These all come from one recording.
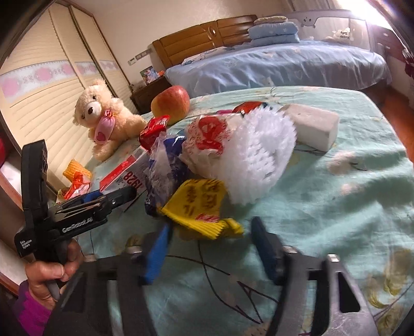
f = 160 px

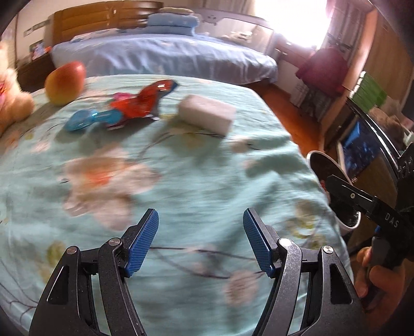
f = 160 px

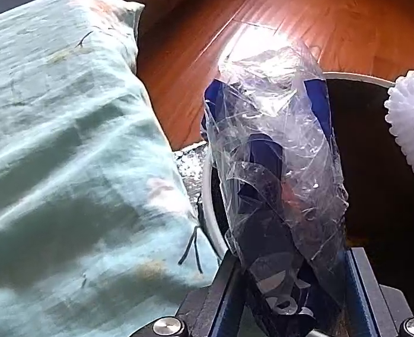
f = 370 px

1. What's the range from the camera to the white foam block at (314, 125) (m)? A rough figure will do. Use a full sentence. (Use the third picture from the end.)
From where the picture was taken, the white foam block at (314, 125) is about 0.14 m away.
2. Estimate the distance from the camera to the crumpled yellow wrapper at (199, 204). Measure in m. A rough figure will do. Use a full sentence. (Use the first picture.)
The depth of the crumpled yellow wrapper at (199, 204) is 0.11 m.
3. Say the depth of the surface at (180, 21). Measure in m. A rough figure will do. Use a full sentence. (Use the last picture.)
The surface at (180, 21) lies at roughly 1.18 m from the camera.
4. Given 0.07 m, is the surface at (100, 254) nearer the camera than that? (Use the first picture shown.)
no
